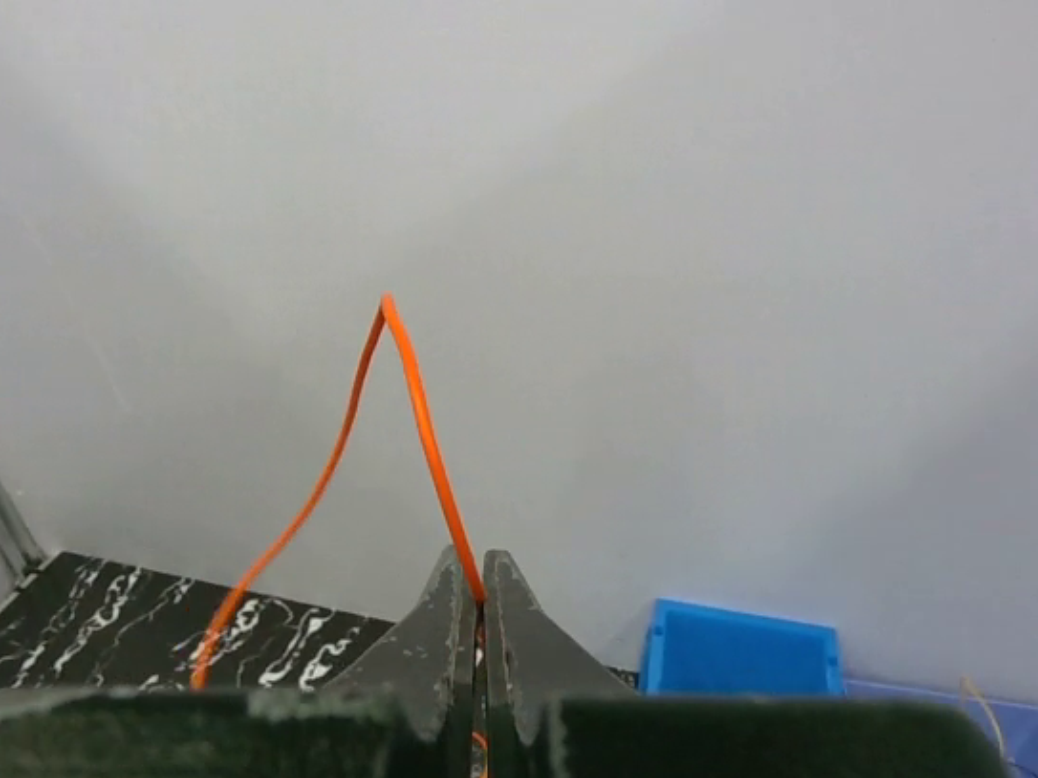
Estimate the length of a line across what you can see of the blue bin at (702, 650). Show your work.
True span ≈ 15.8 cm
Edge pixels: (647, 646), (838, 649)
Span in the image = sqrt((838 - 647)^2 + (649 - 646)^2) = 191 px
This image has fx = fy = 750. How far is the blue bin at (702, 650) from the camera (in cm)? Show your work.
Depth = focal length * true span / span in the image = 750 * 15.8 / 191 = 62.0 cm
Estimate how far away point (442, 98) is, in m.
0.457
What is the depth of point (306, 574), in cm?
78.9
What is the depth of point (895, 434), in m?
0.513
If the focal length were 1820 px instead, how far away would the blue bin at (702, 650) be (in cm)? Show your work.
Depth = focal length * true span / span in the image = 1820 * 15.8 / 191 = 150.6 cm
